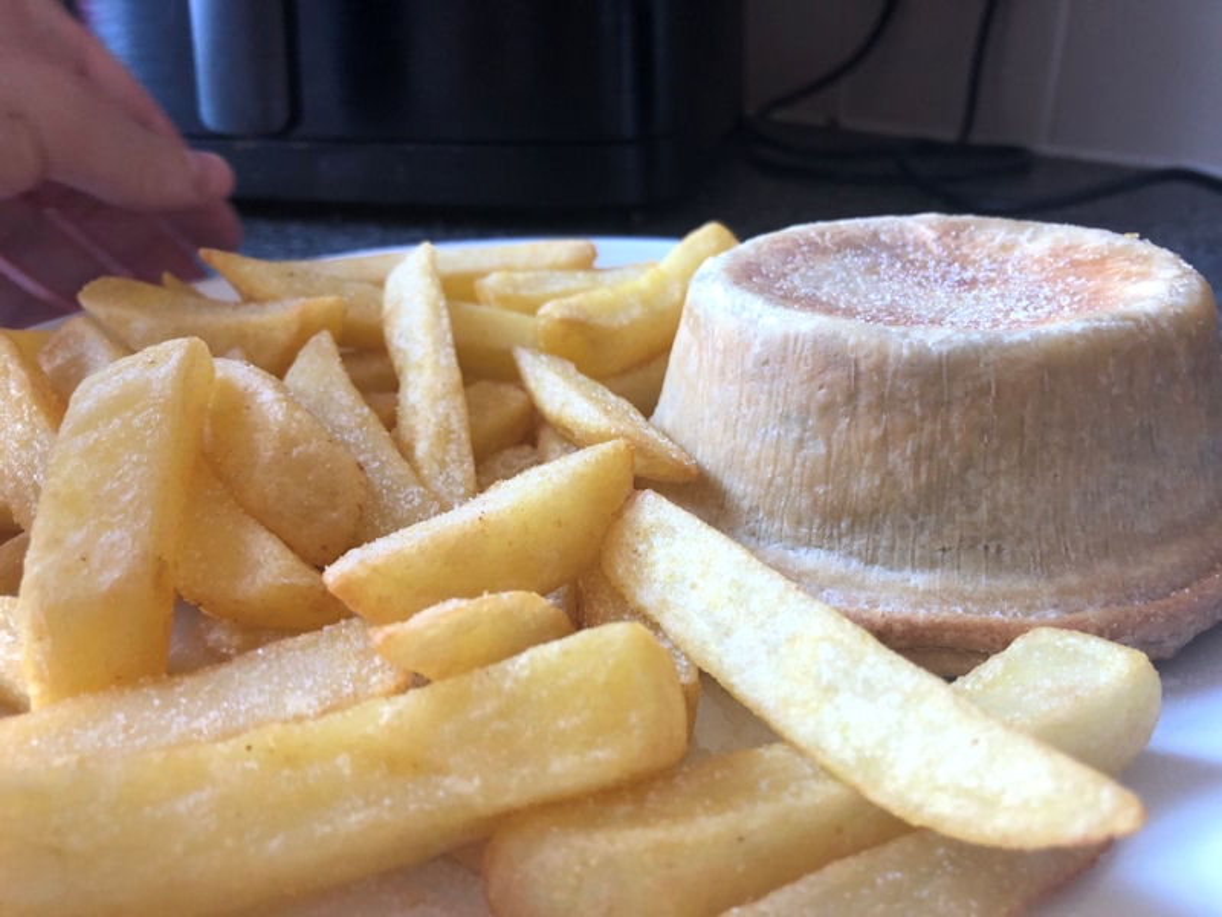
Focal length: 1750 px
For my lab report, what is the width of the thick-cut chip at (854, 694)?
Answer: 1.6 centimetres
